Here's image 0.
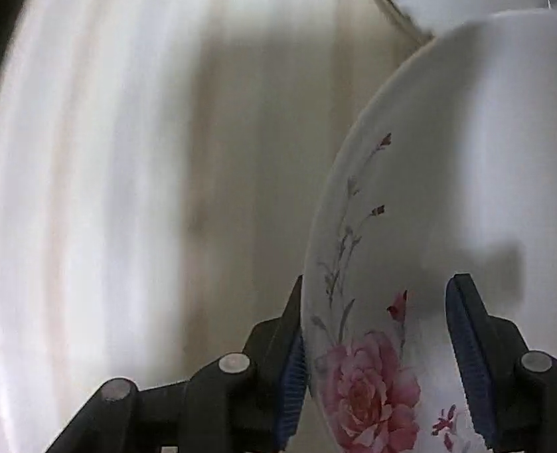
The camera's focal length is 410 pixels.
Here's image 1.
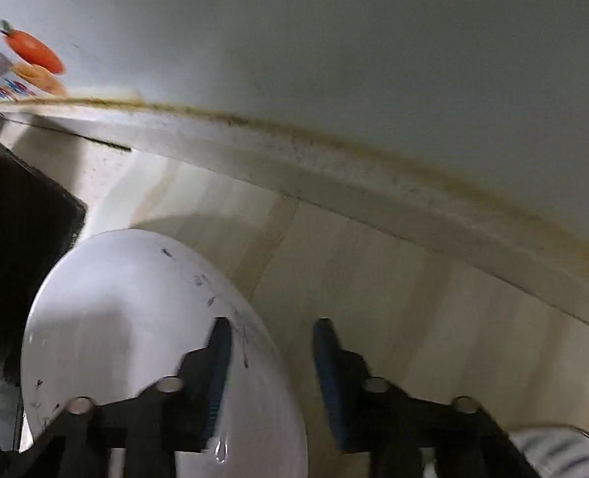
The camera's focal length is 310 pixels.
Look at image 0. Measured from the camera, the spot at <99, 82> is 22.4 centimetres away.
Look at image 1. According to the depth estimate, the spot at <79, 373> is 13.8 centimetres from the camera.
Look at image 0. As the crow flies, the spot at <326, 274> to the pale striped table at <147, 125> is 16.2 centimetres.
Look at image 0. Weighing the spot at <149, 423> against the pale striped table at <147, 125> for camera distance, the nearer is the spot at <149, 423>.
